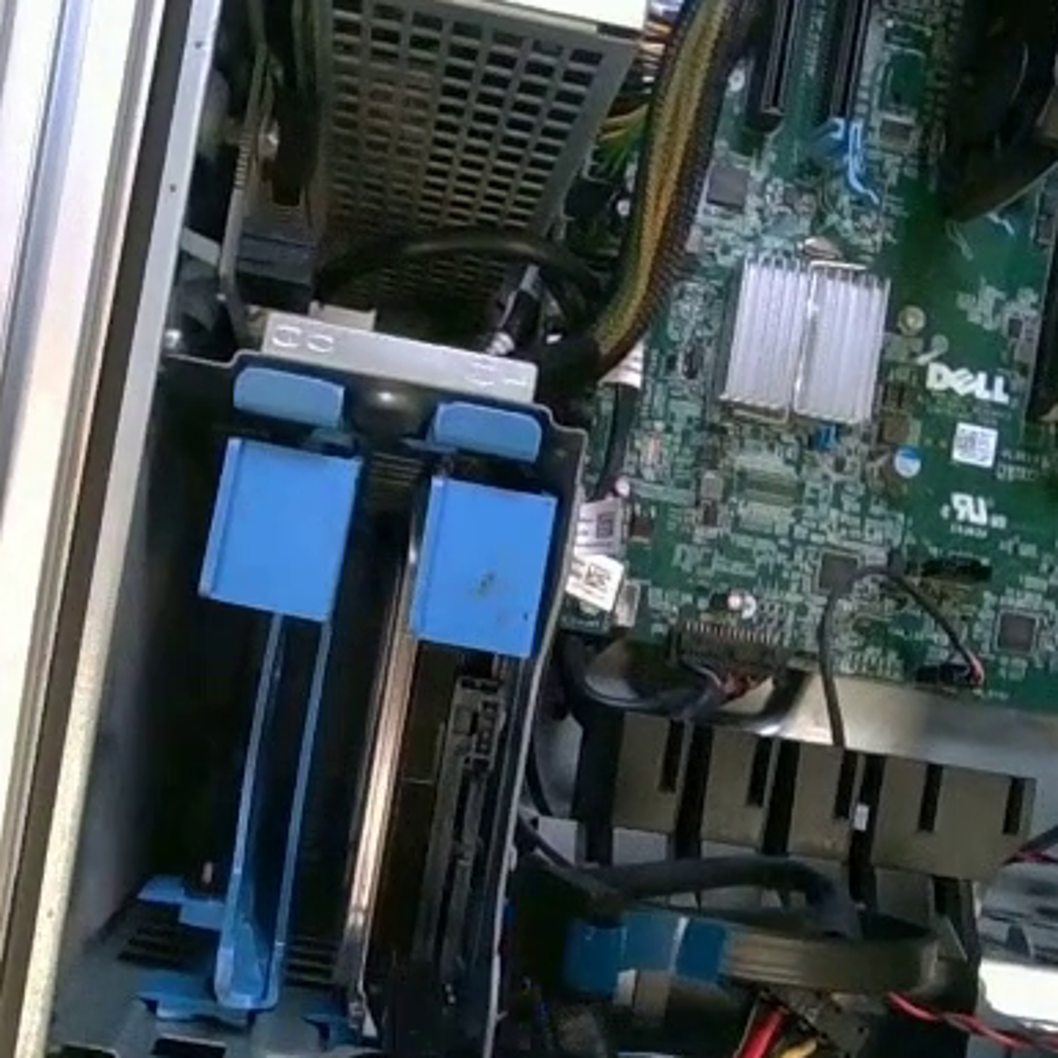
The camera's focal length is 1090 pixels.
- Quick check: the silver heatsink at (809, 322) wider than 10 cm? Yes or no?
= No.
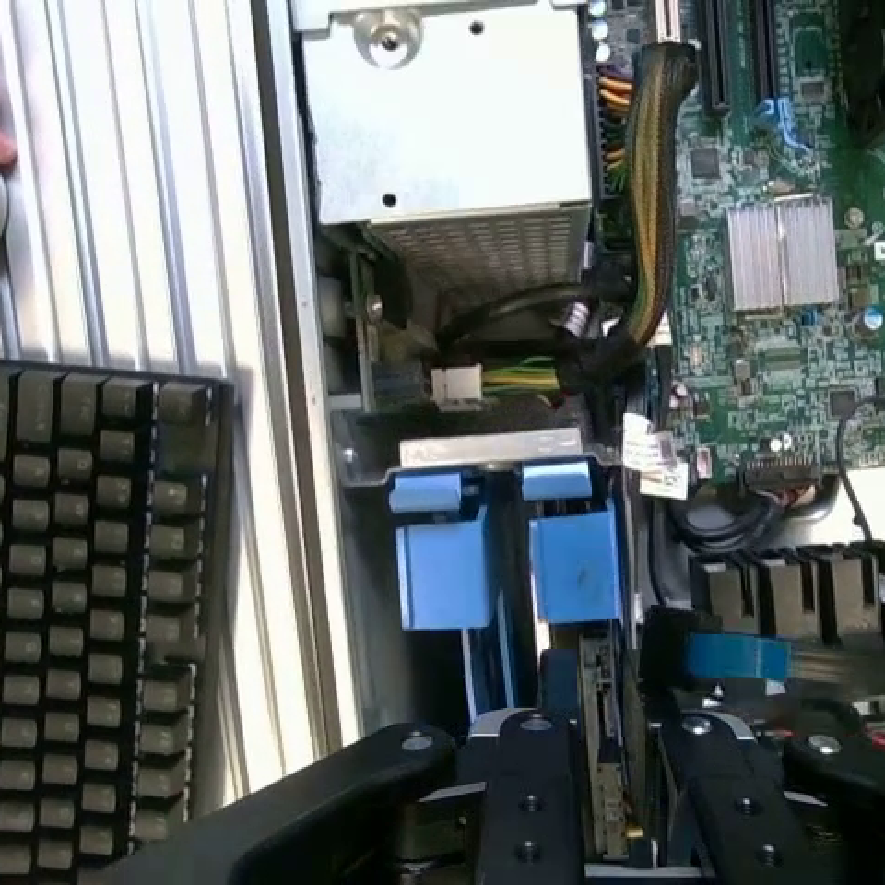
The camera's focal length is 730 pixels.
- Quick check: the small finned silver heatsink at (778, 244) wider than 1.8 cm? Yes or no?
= Yes.
